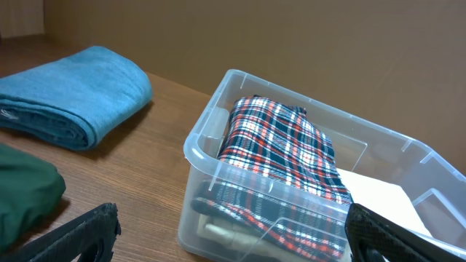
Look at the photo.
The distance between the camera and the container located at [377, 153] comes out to 45cm.
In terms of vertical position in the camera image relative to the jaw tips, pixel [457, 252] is further down.
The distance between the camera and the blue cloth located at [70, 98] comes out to 32cm.
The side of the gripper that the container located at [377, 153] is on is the right.
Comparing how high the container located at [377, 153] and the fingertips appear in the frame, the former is higher.
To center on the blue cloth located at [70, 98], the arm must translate left.
